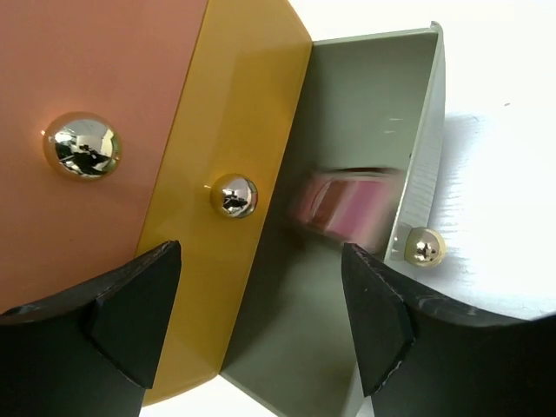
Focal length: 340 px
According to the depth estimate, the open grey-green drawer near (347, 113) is 0.194 metres from the camera.
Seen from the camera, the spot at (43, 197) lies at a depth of 0.115 metres.
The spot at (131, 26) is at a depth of 0.124 metres.
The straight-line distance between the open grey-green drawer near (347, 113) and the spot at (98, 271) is 0.150 metres.
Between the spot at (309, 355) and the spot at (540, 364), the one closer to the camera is the spot at (540, 364).
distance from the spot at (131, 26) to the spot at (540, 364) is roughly 0.147 metres
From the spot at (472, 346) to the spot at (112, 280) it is 0.089 metres.
